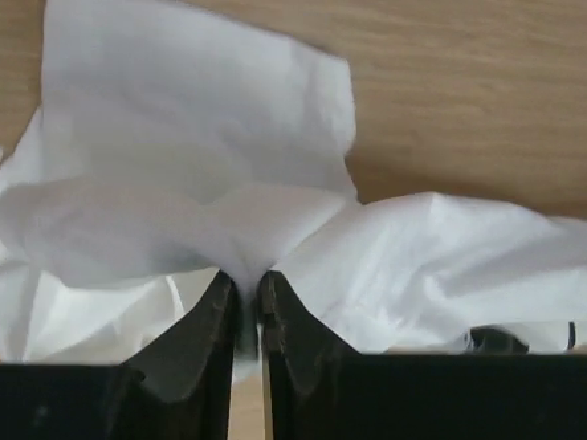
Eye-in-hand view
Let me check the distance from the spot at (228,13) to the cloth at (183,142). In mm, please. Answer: The cloth at (183,142) lies at a distance from the spot at (228,13) of about 70 mm.
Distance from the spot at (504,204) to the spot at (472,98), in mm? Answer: The direct distance between the spot at (472,98) and the spot at (504,204) works out to 74 mm.
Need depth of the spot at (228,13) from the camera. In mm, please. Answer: The depth of the spot at (228,13) is 259 mm.
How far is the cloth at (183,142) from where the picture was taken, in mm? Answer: The distance from the camera to the cloth at (183,142) comes out to 277 mm.
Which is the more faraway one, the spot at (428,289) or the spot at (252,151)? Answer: Of the spot at (428,289) and the spot at (252,151), the more remote from the camera is the spot at (428,289).
